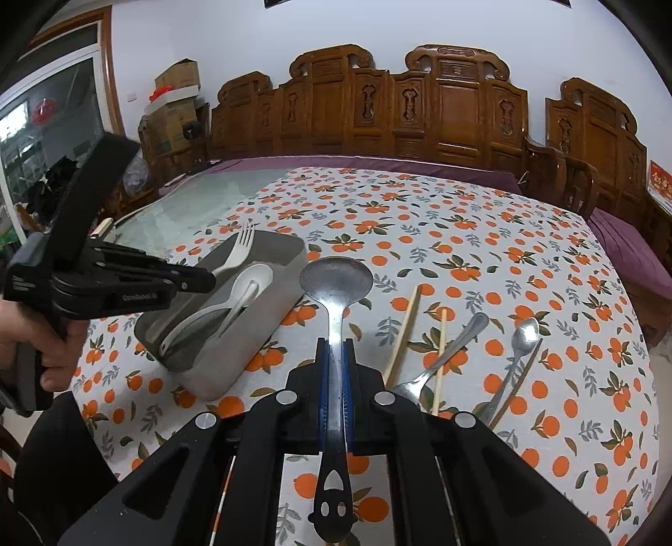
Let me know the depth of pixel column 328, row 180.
It's about 62 centimetres away.

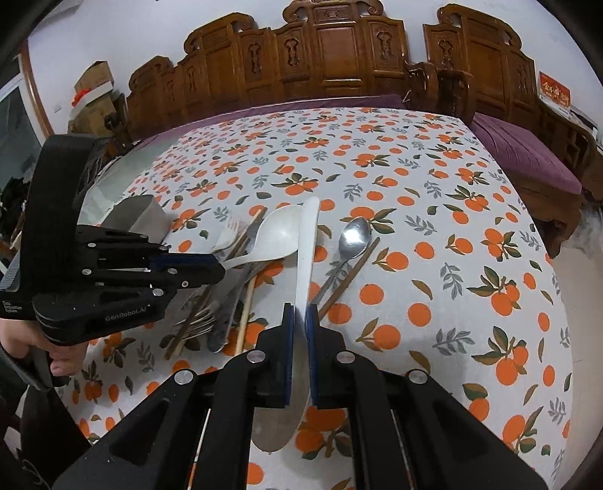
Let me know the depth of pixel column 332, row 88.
It's about 96 centimetres away.

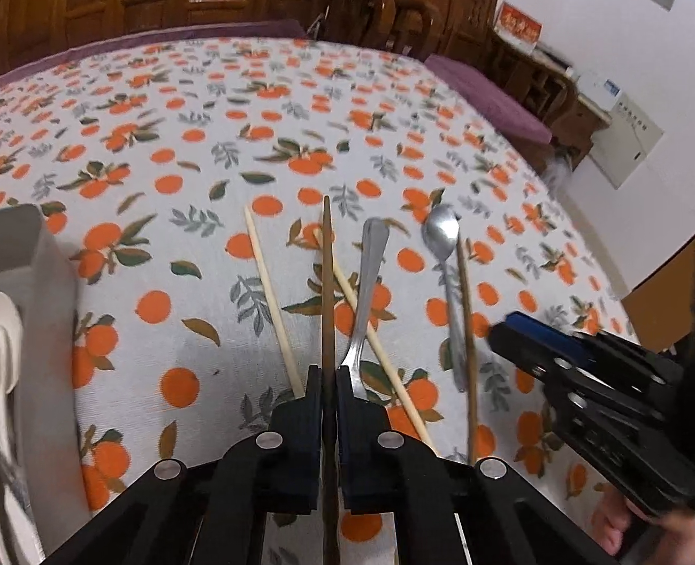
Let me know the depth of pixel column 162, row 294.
It's about 17 centimetres away.

